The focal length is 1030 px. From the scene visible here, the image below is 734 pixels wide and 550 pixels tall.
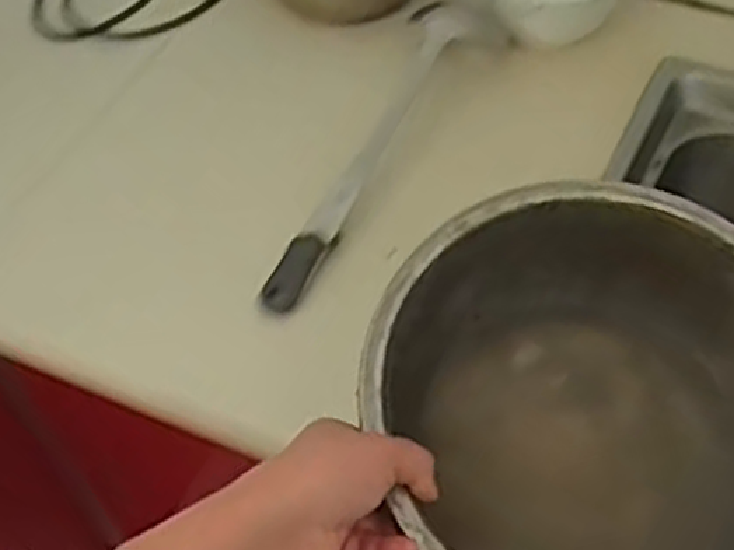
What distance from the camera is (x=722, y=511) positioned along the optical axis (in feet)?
1.820

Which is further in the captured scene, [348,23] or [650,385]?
[348,23]

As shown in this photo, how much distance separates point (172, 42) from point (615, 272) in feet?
1.854

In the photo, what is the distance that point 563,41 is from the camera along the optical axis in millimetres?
916

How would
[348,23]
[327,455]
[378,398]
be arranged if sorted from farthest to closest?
[348,23]
[378,398]
[327,455]

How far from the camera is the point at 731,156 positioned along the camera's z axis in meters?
0.895

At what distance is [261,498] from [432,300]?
17.4 centimetres

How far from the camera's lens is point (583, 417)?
2.015 ft

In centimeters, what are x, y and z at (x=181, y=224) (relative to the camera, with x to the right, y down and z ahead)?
(-16.8, -4.4, 94.9)

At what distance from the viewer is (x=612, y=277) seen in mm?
621

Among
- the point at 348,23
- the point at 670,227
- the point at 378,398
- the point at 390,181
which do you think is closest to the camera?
the point at 378,398

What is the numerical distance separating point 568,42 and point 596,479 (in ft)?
1.569

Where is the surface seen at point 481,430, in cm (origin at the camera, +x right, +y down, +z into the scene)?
(6.9, 9.4, 61.1)

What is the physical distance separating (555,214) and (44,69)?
61.2cm

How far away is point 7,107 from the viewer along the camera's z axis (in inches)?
38.33

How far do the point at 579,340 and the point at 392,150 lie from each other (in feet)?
0.925

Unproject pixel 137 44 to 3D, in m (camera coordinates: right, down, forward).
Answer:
(-0.218, -0.219, 1.020)

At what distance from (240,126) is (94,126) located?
0.131m

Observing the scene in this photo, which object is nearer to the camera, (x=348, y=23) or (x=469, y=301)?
(x=469, y=301)

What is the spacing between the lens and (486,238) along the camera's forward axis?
564mm

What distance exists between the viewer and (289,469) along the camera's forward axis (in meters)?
0.444

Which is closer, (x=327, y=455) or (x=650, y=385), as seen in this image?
(x=327, y=455)

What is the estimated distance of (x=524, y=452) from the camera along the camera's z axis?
23.84 inches
